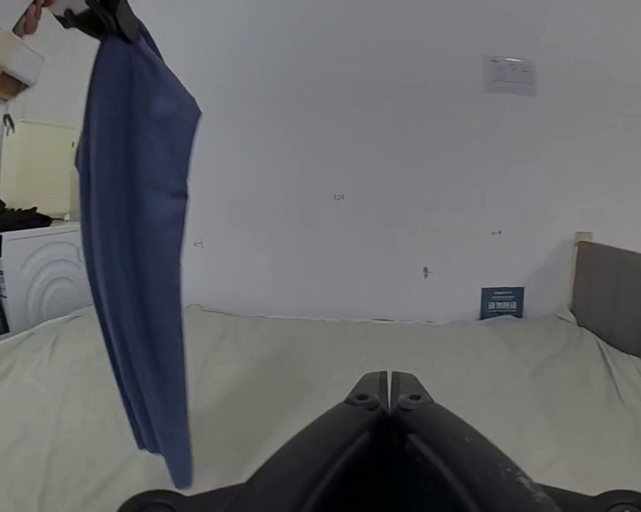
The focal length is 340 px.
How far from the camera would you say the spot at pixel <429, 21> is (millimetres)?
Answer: ~1082 millimetres
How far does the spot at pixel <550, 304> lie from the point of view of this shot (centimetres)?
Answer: ~111.2 centimetres
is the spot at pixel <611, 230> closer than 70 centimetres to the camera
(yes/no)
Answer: no
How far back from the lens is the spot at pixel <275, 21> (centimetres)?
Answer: ~124.6 centimetres
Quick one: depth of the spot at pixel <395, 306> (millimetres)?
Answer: ~1273 millimetres
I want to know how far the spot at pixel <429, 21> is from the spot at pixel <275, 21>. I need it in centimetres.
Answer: ~65.9 centimetres
